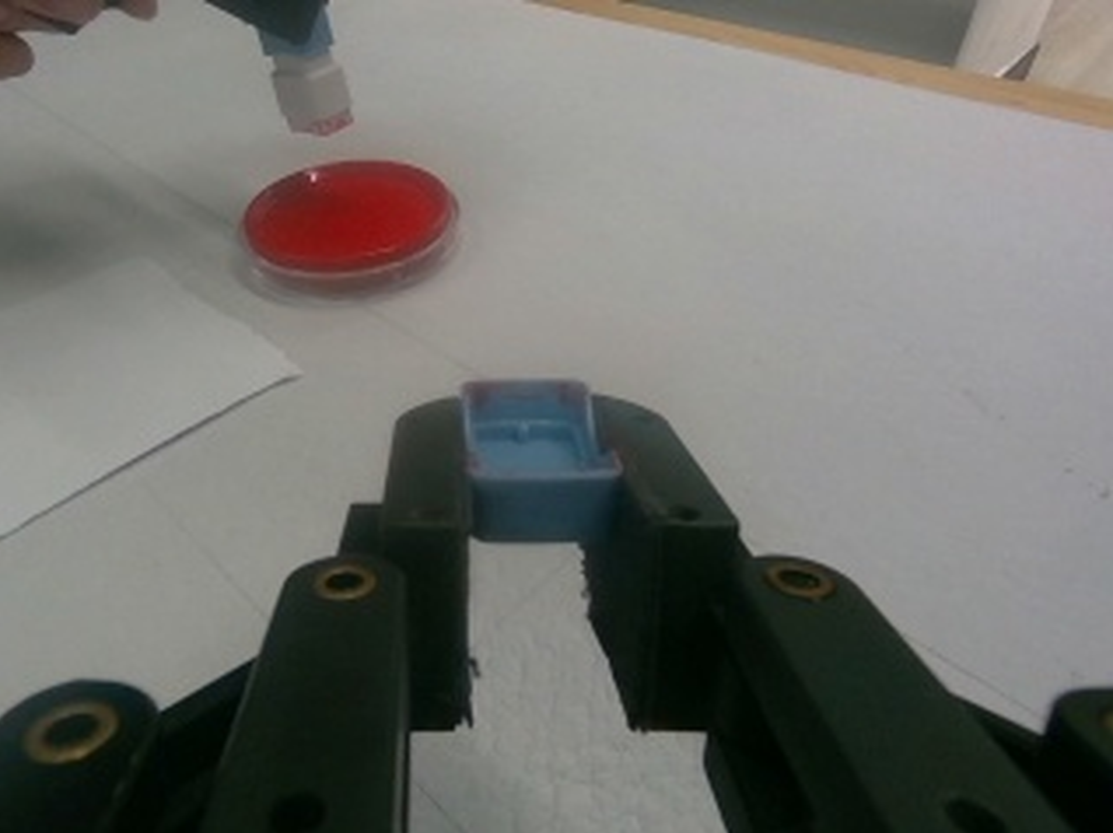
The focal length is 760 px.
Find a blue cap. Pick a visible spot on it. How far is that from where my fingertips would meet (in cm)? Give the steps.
Where the fingertips would meet: pixel (517, 463), depth: about 11.2 cm
Blue cap: pixel (533, 460), depth: about 9.6 cm
Ahead = object depth - fingertip depth = 9.6 - 11.2 = -1.6 cm
Right of the fingertips: about 0.1 cm
Down from the fingertips: about -0.1 cm
Straight-line distance = sqrt(ahead^2 + right^2 + down^2) = sqrt((-1.6)^2 + 0.1^2 + (-0.1)^2) = 1.6 cm
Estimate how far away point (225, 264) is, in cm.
28.2
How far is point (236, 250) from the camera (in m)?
0.29
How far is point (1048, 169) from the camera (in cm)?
30.0
